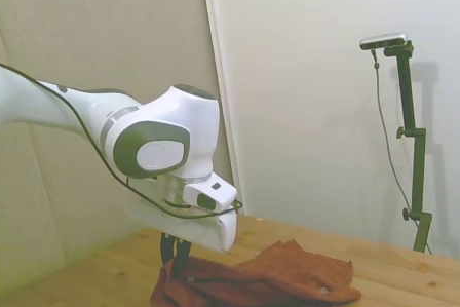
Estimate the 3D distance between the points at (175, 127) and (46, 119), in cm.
17.9
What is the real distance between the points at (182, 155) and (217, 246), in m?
0.179
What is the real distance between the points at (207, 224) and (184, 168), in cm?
10.8
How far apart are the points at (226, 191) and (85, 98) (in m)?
0.259
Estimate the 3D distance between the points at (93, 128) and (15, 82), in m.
0.132
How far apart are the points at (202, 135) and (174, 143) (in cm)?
5.7
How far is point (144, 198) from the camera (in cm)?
69.7
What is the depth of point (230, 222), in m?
0.658
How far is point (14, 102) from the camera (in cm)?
47.3
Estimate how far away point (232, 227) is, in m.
0.669
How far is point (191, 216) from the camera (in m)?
0.674
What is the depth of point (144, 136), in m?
0.540
